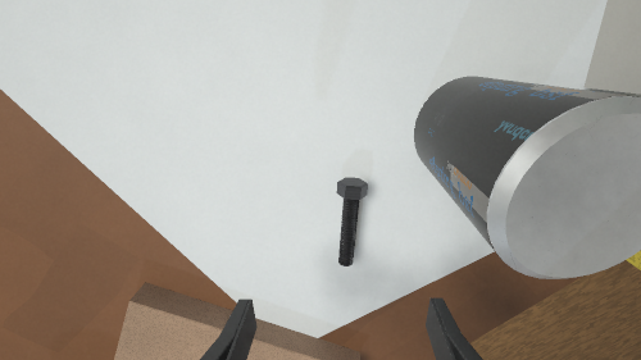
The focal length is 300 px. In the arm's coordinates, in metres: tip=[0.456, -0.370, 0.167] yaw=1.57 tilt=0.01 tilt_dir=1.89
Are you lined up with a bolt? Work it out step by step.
Bolt: pixel (350, 210)
Where the gripper would land: (340, 227)
Gap right in the image ≈ 0.007 m
Gap up in the image ≈ 0.022 m
Image right, in the arm's axes = (cos(yaw), sin(yaw)) = (cos(1.57), sin(1.57)) = (0.001, 1.000)
Image up, in the arm's axes = (-sin(yaw), cos(yaw)) = (-1.000, 0.001)
Move = gap right × image right + gap up × image up = 0.007 × (0.001, 1.000) + 0.022 × (-1.000, 0.001) = (-0.022, 0.007) m
New position = tip + move = (0.456, -0.370) + (-0.022, 0.007) = (0.434, -0.363) m
Distance to move = √((-0.022)² + 0.007²) = 0.023 m
Lined up (within 0.02 m)? 0.023 ≥ 0.02, so no
